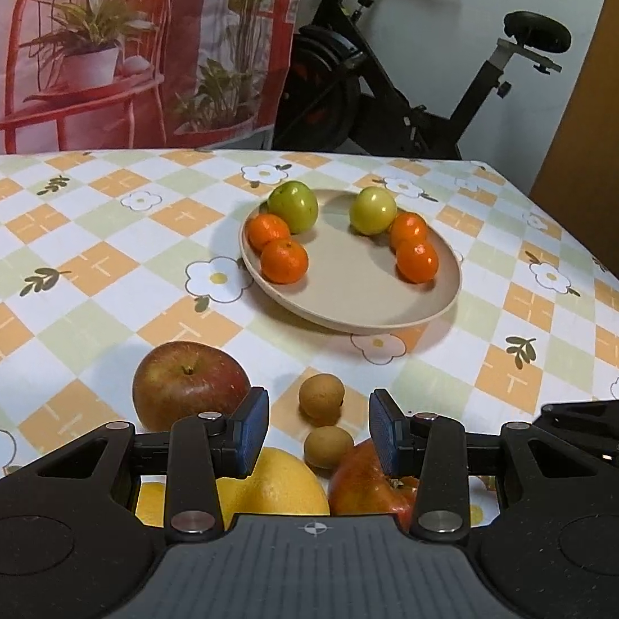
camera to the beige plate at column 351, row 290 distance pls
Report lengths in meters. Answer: About 0.350 meters from the camera.
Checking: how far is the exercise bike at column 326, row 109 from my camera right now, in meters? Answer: About 1.360 meters from the camera.
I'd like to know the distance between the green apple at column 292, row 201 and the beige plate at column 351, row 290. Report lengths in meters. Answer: ~0.095 meters
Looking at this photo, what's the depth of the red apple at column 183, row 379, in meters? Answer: Depth: 0.194 meters.
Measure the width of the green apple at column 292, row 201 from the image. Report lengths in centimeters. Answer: Looks like 4.8 centimeters.
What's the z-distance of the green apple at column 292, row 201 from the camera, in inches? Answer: The depth is 14.4 inches.
